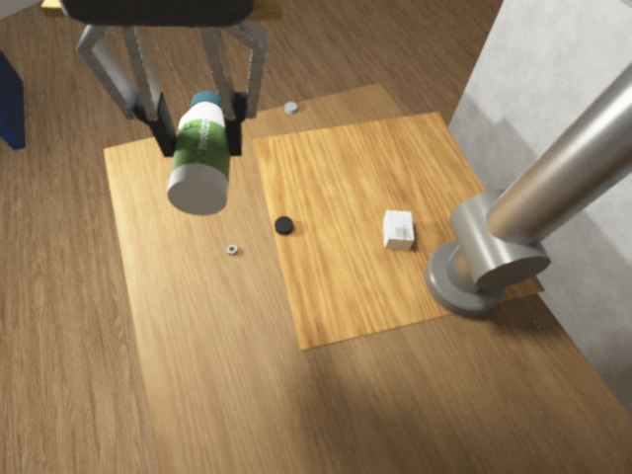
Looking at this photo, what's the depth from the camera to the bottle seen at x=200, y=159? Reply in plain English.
The range from the camera to the bottle seen at x=200, y=159 is 27.4 cm.

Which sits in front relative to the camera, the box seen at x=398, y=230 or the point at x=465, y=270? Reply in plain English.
Between the box seen at x=398, y=230 and the point at x=465, y=270, the one more in the foreground is the point at x=465, y=270.

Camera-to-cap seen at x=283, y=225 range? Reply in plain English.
The depth of the cap seen at x=283, y=225 is 69.7 cm.

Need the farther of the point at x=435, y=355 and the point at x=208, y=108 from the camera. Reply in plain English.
From the camera's viewpoint, the farther of the point at x=435, y=355 and the point at x=208, y=108 is the point at x=435, y=355.

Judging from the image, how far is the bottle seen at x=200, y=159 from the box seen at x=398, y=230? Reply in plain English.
The straight-line distance between the bottle seen at x=200, y=159 and the box seen at x=398, y=230 is 46.3 cm.

